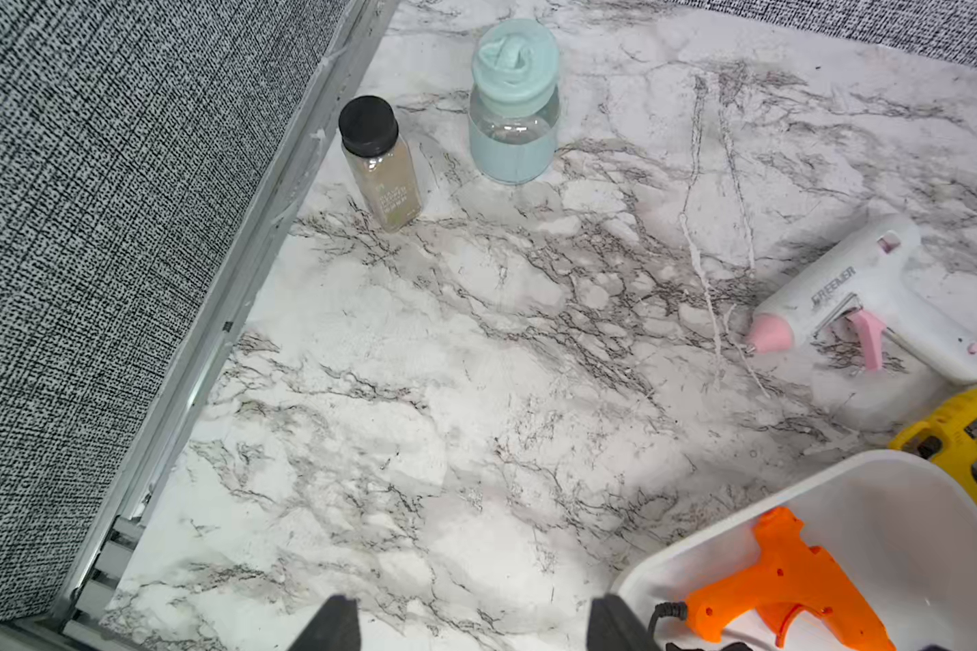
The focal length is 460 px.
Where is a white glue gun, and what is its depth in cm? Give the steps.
Pixel: (853, 285)
Edges: (877, 369), (899, 215)
Span in pixels = √((899 − 877)² + (369 − 215)²) = 156 px
Real span ≈ 11.7 cm
Distance from the camera = focal length × real span / span in pixels = 460 × 11.7 / 156 = 34.5 cm
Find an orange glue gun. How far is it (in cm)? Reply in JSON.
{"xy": [798, 581], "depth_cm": 30.7}
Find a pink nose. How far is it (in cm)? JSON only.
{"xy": [771, 336], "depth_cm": 35.0}
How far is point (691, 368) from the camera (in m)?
0.372
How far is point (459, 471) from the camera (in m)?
0.360
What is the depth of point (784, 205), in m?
0.406
